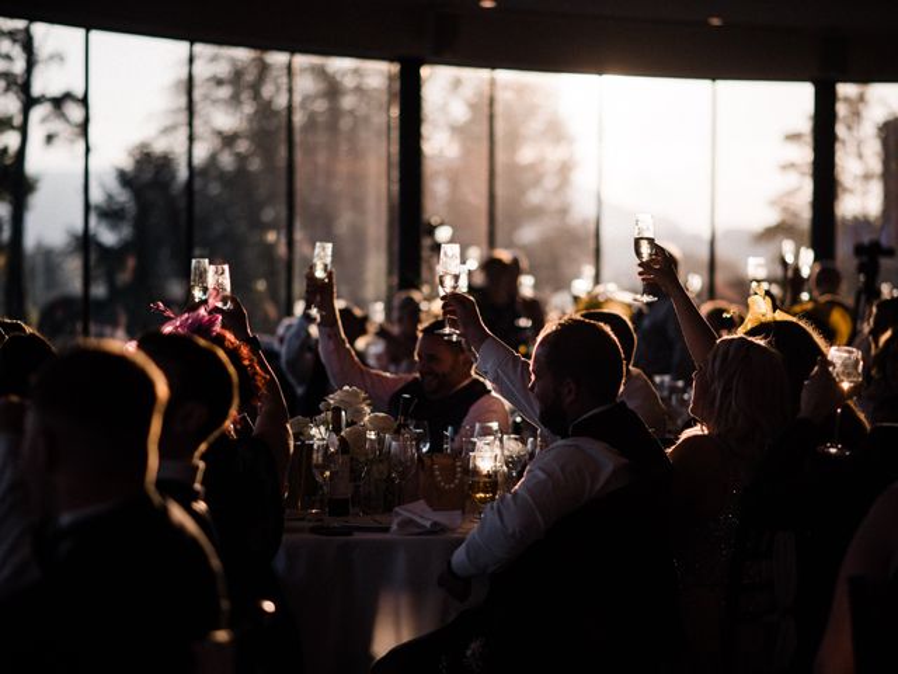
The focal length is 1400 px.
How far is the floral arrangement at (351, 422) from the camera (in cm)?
500.8
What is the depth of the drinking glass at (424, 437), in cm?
506.6
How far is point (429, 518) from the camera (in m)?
4.44
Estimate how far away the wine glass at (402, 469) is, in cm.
489.8
